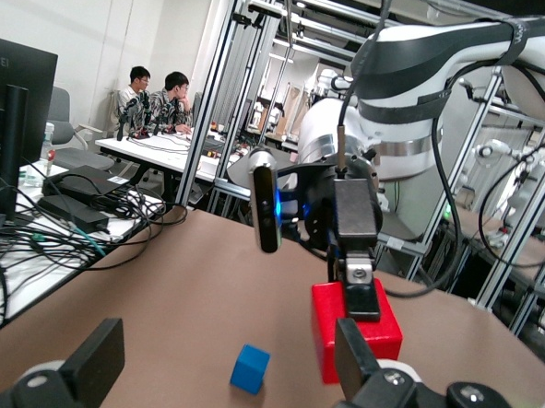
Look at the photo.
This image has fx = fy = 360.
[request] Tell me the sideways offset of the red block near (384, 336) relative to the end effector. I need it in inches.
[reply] Looks like 4.6 in to the right.
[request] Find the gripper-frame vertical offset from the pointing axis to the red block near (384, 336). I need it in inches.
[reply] The gripper should go 2.6 in down.
